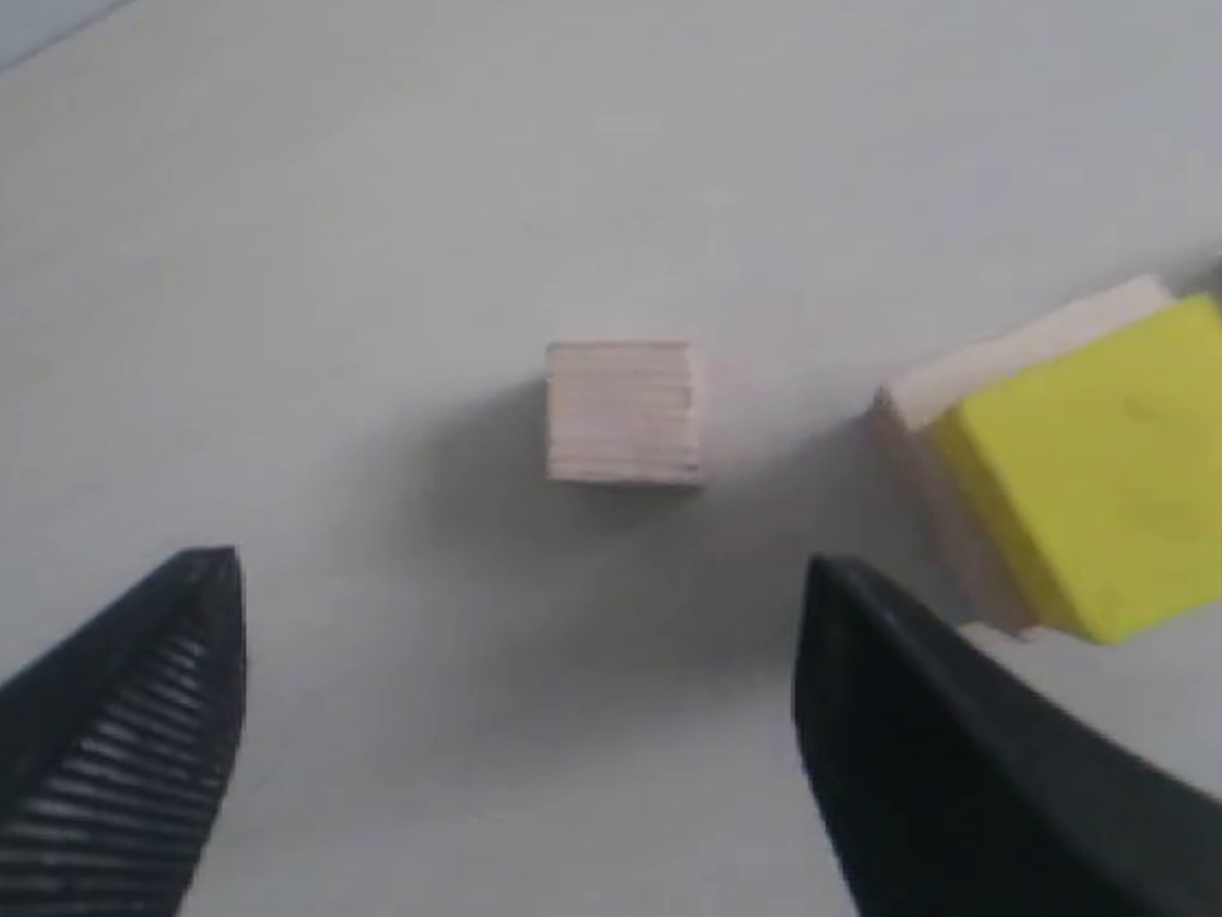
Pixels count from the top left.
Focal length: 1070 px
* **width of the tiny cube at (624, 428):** 5 cm
